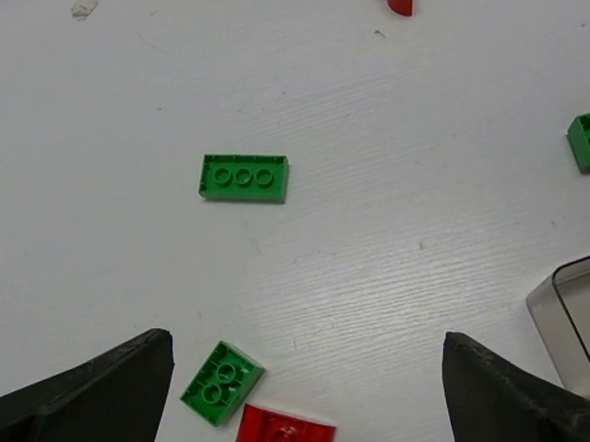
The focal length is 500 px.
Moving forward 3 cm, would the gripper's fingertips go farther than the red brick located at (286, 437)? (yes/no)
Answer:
No.
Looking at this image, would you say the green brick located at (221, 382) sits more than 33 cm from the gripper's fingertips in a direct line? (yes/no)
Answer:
No.
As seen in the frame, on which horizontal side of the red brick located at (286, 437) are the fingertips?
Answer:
right
